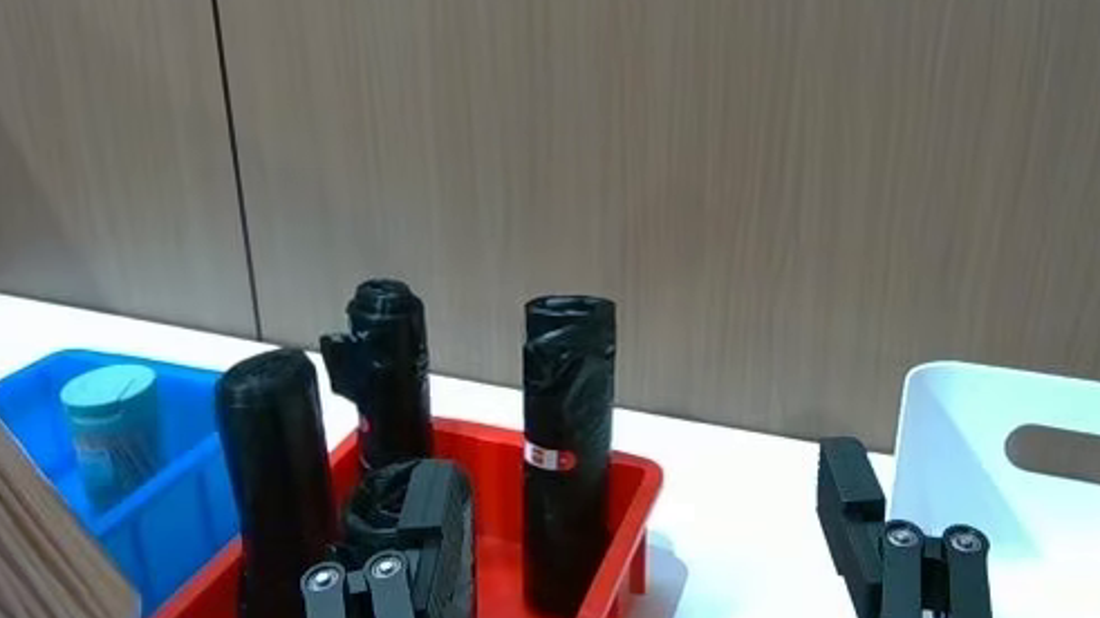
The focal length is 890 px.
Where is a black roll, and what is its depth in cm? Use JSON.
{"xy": [570, 345], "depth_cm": 41.6}
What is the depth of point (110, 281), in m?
0.77
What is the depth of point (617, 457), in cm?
46.5
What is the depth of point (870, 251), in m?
0.56
